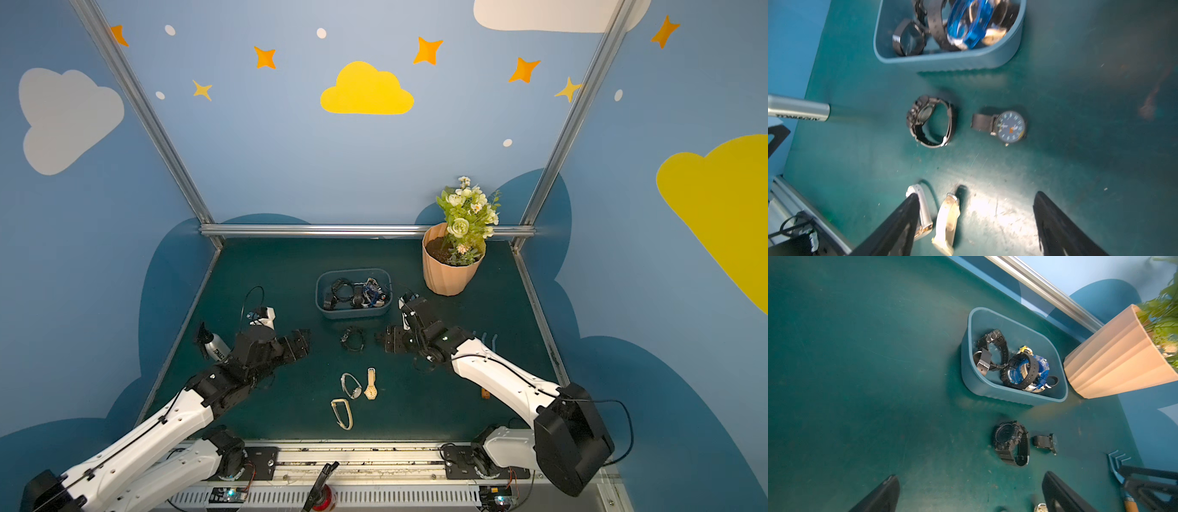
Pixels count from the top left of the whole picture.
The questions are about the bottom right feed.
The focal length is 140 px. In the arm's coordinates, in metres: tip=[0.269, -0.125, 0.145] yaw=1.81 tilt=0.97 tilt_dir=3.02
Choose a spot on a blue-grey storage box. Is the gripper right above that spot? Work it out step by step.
Blue-grey storage box: at (967, 348)
Spot straight below the gripper: (928, 464)
Gap right in the picture ≈ 0.031 m
Gap up in the picture ≈ 0.157 m
Picture right, in the arm's axes = (cos(yaw), sin(yaw)) = (cos(1.81), sin(1.81)) = (-0.237, 0.972)
Picture up, in the arm's axes = (-sin(yaw), cos(yaw)) = (-0.972, -0.237)
Move = gap right * picture right + gap up * picture up = 0.031 * (-0.237, 0.972) + 0.157 * (-0.972, -0.237) = (-0.160, -0.007) m
Goal = tip + move = (0.269, -0.125) + (-0.160, -0.007) = (0.109, -0.132) m
Length of the move = sqrt((-0.160)^2 + (-0.007)^2) = 0.160 m
Lined up (within 0.02 m)? 0.160 >= 0.02, so no
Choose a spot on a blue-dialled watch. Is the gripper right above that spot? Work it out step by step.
Blue-dialled watch: at (1045, 443)
Spot straight below the gripper: (928, 464)
Gap right in the picture ≈ 0.225 m
Gap up in the picture ≈ 0.032 m
Picture right, in the arm's axes = (cos(yaw), sin(yaw)) = (cos(1.81), sin(1.81)) = (-0.237, 0.972)
Picture up, in the arm's axes = (-sin(yaw), cos(yaw)) = (-0.972, -0.237)
Move = gap right * picture right + gap up * picture up = 0.225 * (-0.237, 0.972) + 0.032 * (-0.972, -0.237) = (-0.084, 0.211) m
Goal = tip + move = (0.269, -0.125) + (-0.084, 0.211) = (0.185, 0.086) m
Length of the move = sqrt((-0.084)^2 + 0.211^2) = 0.227 m
Lined up (within 0.02 m)? 0.227 >= 0.02, so no
